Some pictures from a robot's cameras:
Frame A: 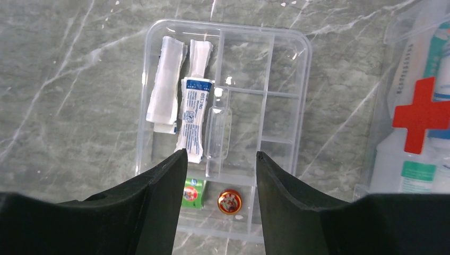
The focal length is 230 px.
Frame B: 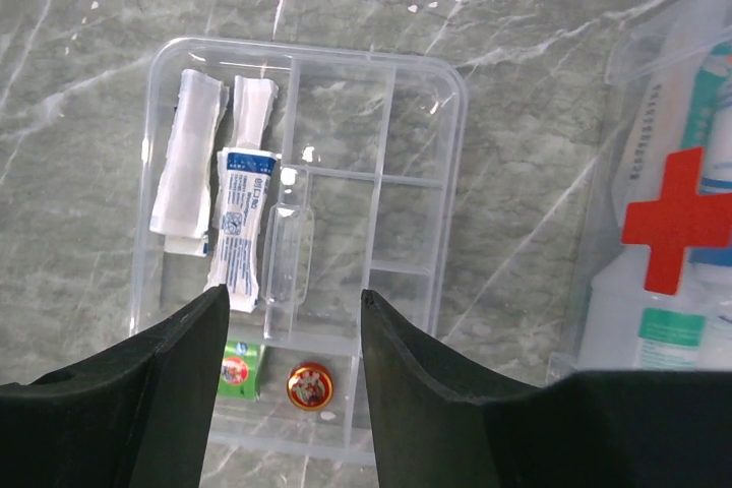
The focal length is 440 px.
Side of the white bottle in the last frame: right.
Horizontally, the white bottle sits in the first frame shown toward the right.
